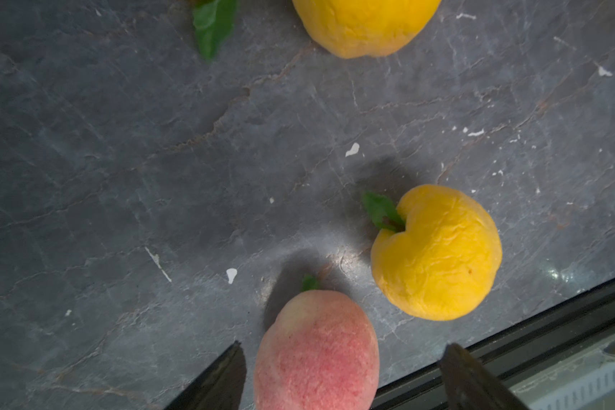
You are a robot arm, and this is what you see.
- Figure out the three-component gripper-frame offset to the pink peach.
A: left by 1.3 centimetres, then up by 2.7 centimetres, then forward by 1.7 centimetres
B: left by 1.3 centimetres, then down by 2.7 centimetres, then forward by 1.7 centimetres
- B: left by 1.3 centimetres, then down by 2.7 centimetres, then forward by 1.7 centimetres
